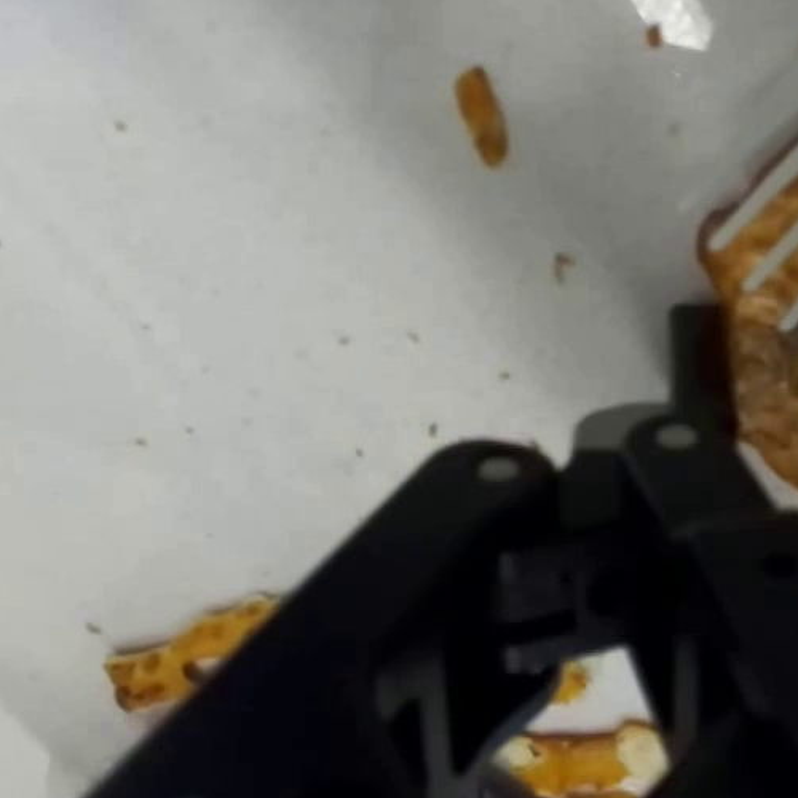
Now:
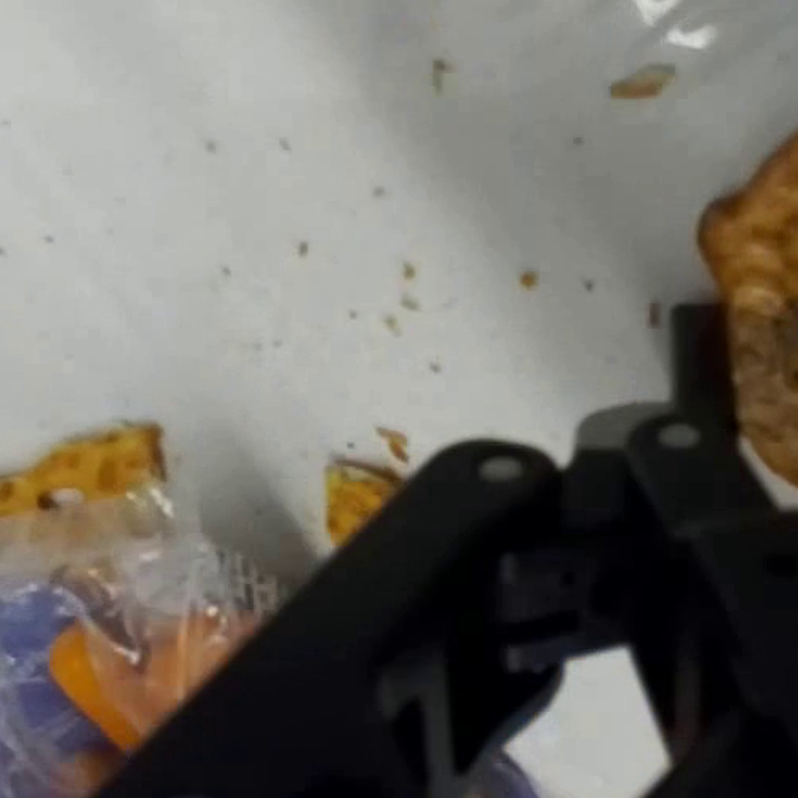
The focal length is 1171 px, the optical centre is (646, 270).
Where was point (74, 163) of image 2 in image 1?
[211, 361]
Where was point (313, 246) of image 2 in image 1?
[442, 427]
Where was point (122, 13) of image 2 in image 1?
[256, 225]
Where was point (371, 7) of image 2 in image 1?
[494, 210]
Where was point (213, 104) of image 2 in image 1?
[344, 303]
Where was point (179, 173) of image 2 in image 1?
[312, 366]
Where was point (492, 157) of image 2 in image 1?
[613, 341]
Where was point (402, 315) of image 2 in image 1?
hidden
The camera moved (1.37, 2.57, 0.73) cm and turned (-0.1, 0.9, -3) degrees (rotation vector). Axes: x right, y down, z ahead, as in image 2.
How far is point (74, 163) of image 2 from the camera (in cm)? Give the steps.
Match in image 1: (211, 361)
Lens distortion: small
With the camera's turn undone = (211, 361) rotated by (0.1, -0.9, 3) degrees = (186, 336)
Parallax in y = 336 − 163 = 173 px
Pixels from centre = 336 − 270 = 66 px
Depth = (focal length × move down − pixels from centre × move ahead) / parallax = (1171 × 2.57 − 66 × 0.73) / 173 = (3009.47 − 48.18) / 173 = 2961.29 / 173 = 17.1 cm
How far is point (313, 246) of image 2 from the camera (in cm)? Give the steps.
Match in image 1: (442, 427)
Lens distortion: small
With the camera's turn undone = (442, 427) rotated by (0.1, -0.9, 3) degrees = (415, 414)
Parallax in y = 414 − 246 = 168 px
Pixels from centre = 414 − 270 = 144 px
Depth = (focal length × move down − pixels from centre × move ahead) / parallax = (1171 × 2.57 − 144 × 0.73) / 168 = (3009.47 − 105.12) / 168 = 2904.35 / 168 = 17.3 cm
